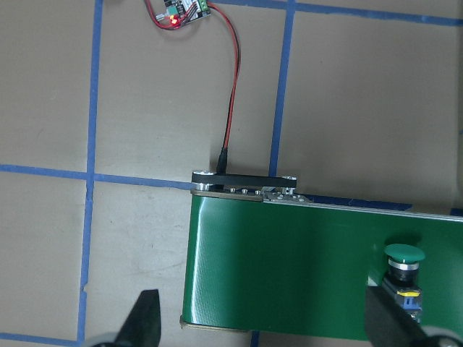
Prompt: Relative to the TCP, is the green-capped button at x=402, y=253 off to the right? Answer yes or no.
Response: Yes.

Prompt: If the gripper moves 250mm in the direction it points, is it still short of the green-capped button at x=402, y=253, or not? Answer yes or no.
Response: No.

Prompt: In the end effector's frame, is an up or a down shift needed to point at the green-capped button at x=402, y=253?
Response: Down.

